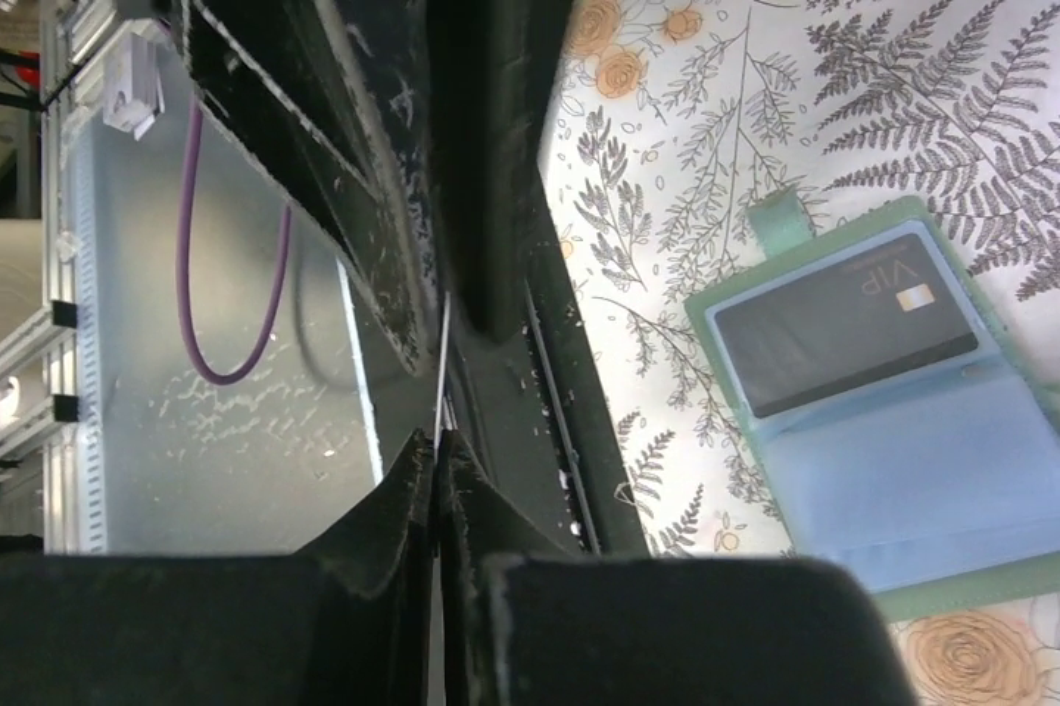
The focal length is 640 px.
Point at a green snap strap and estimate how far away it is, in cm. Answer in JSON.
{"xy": [781, 221], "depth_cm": 29.0}
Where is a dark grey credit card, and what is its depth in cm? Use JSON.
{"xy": [863, 322], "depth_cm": 26.6}
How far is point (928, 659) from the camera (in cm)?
24.6
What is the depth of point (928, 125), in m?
0.270
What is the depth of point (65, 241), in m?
0.729
